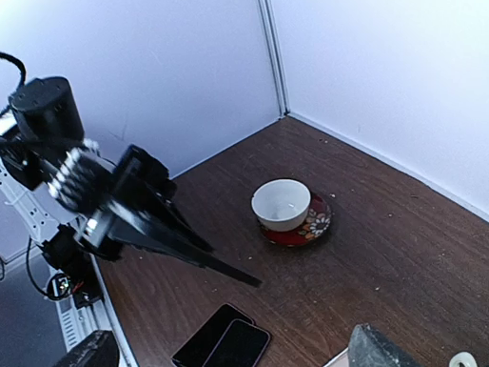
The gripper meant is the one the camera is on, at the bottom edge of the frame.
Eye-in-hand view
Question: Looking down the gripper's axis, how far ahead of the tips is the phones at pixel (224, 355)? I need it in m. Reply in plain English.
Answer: 0.254 meters more.

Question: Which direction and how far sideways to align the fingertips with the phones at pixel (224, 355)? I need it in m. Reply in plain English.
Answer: Roughly 0.006 meters left for the phones at pixel (224, 355).

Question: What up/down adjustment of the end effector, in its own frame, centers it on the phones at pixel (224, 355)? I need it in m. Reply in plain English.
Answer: The up/down offset of the phones at pixel (224, 355) from the tool axis, in the gripper frame, is 0.363 meters down.

